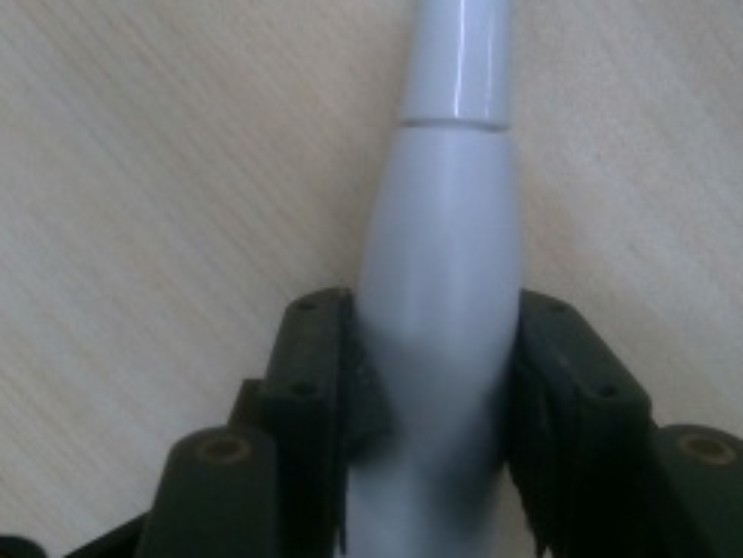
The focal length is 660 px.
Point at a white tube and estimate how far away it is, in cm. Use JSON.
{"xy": [438, 298], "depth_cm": 8.2}
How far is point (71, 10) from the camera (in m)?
0.107
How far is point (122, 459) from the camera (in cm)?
12.1
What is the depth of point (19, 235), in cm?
11.5
